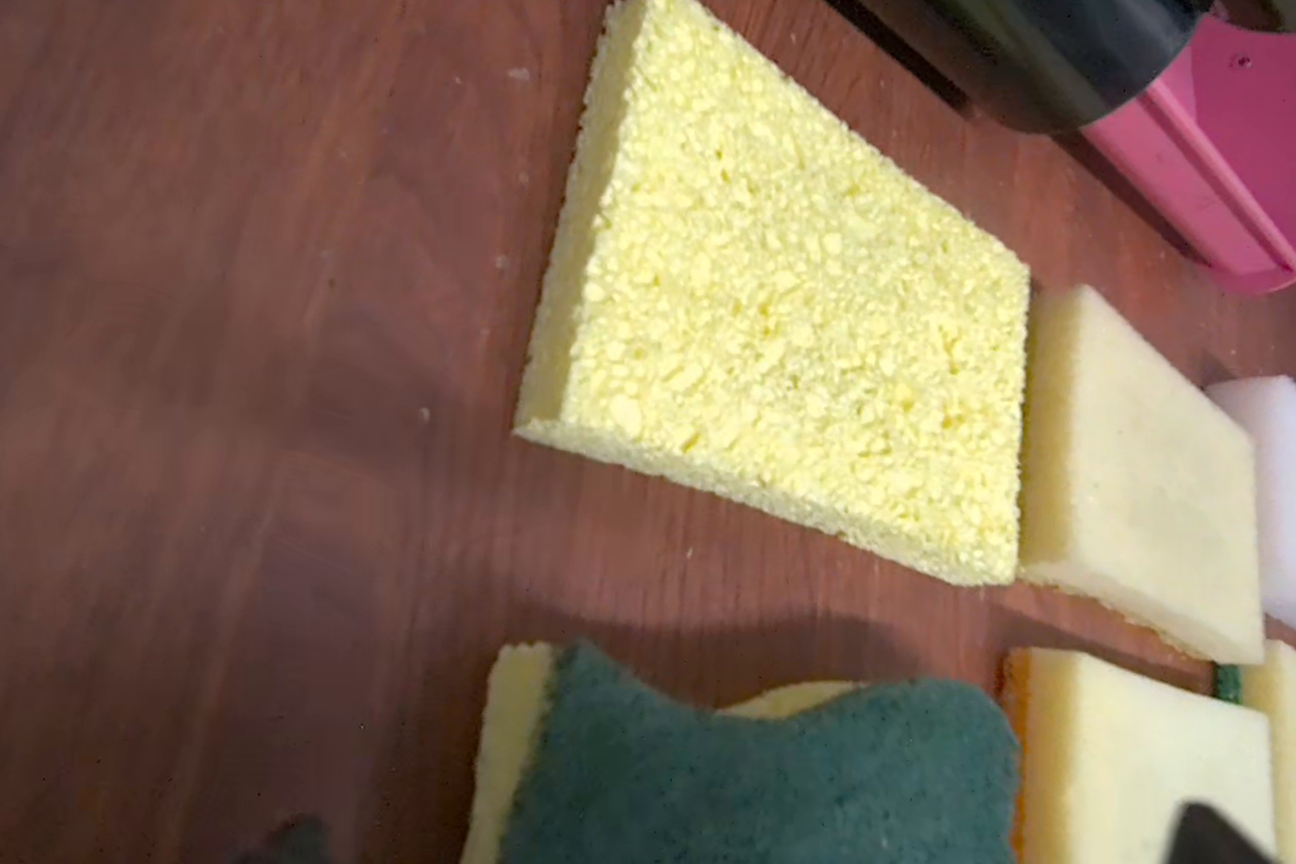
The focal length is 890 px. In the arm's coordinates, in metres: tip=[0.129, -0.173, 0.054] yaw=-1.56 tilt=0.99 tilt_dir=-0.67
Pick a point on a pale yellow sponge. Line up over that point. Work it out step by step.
Pale yellow sponge: pixel (781, 314)
Spot straight below the gripper: (657, 811)
Error right in the image ≈ 0.038 m
Error up in the image ≈ 0.069 m
Image right, in the arm's axes = (cos(yaw), sin(yaw)) = (cos(-1.56), sin(-1.56)) = (0.011, -1.000)
Image up, in the arm's axes = (-sin(yaw), cos(yaw)) = (1.000, 0.011)
Move = error right × image right + error up × image up = 0.038 × (0.011, -1.000) + 0.069 × (1.000, 0.011) = (0.069, -0.037) m
Target = tip + move = (0.129, -0.173) + (0.069, -0.037) = (0.198, -0.210) m
Distance to move = √(0.069² + (-0.037)²) = 0.078 m
Lined up before the move (within 0.02 m)? 0.078 ≥ 0.02, so no
